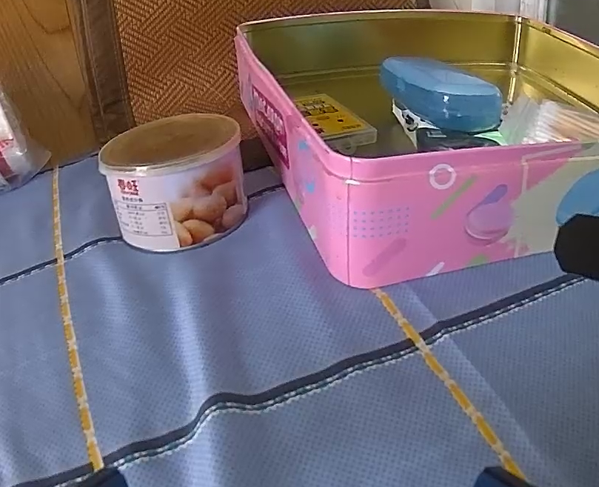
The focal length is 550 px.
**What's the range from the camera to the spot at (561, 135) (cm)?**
32.2cm.

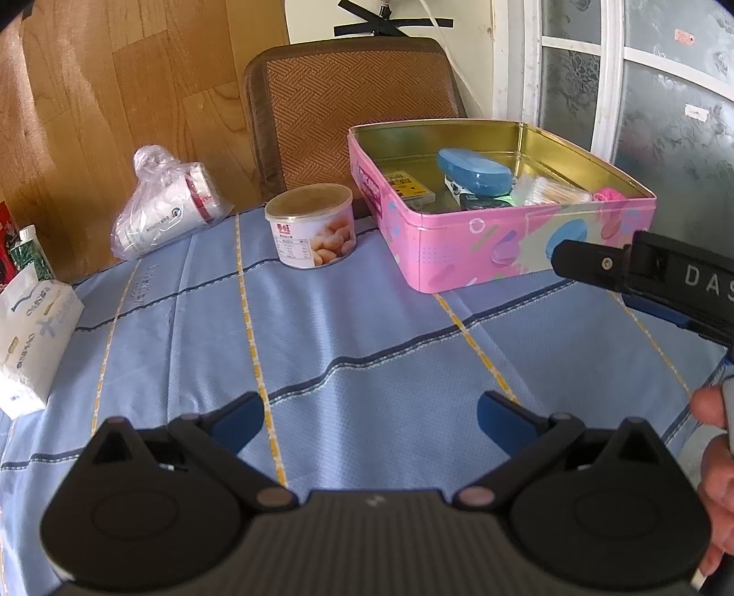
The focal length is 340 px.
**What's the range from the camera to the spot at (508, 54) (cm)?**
49.6cm.

